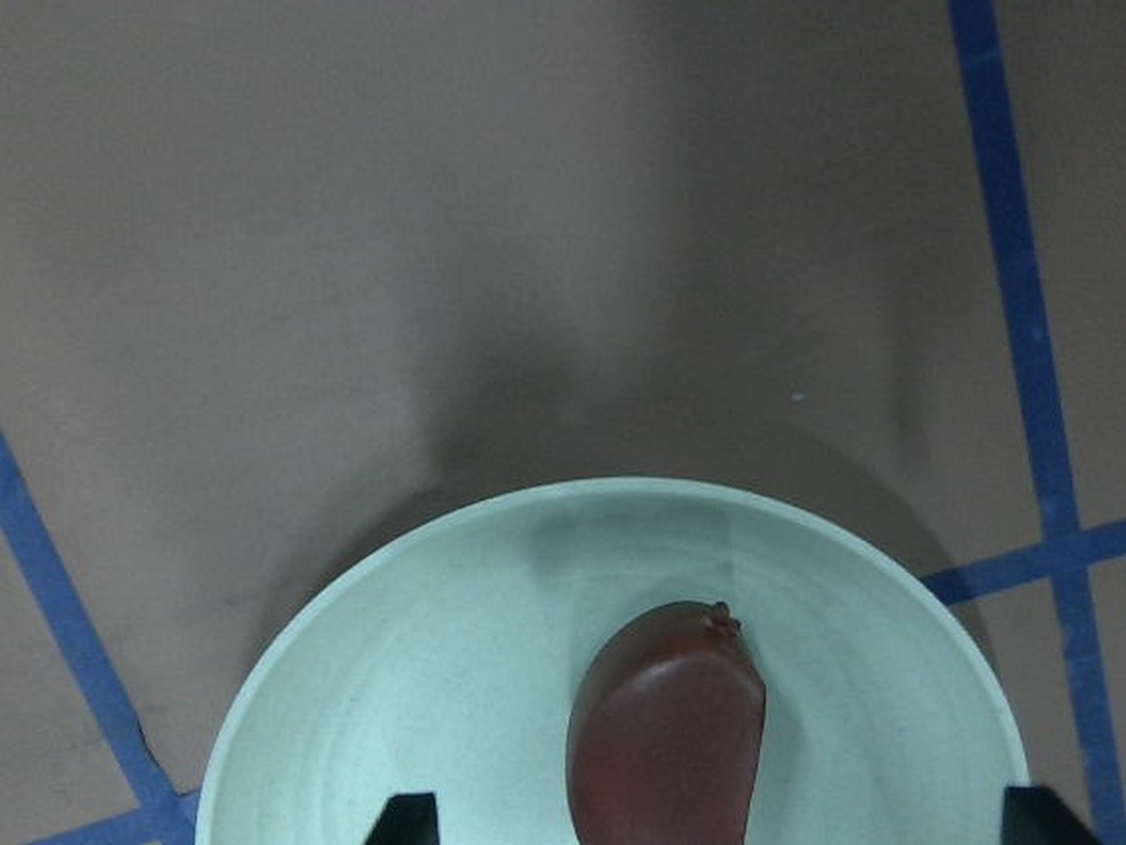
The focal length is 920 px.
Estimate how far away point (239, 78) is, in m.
0.195
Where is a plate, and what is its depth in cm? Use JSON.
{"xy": [426, 675], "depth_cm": 22.8}
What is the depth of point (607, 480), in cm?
19.6
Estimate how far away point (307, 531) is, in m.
0.221
